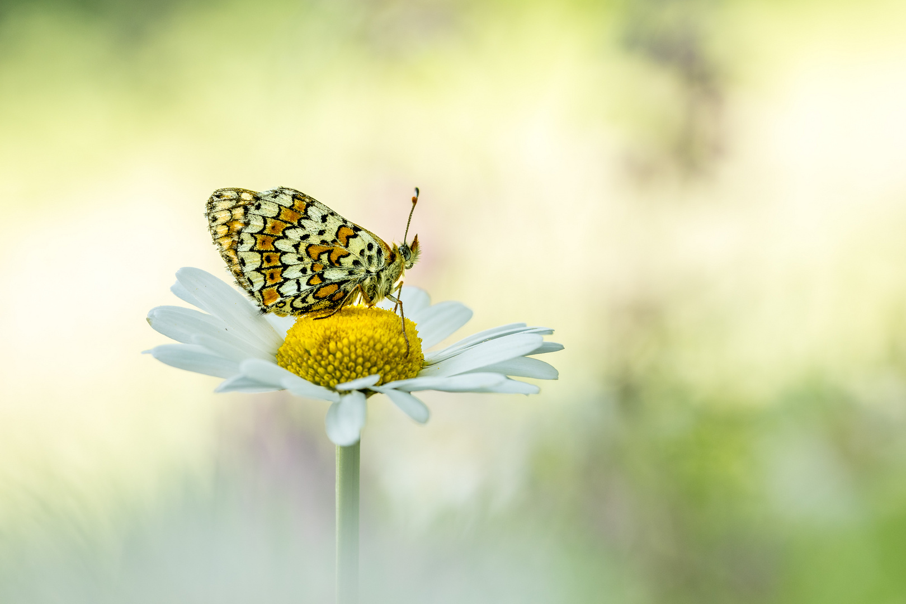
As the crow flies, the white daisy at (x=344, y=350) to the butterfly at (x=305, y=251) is 1.8 cm.
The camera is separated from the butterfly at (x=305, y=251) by 10.6 cm.
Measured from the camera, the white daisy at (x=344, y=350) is 9.4 cm away.
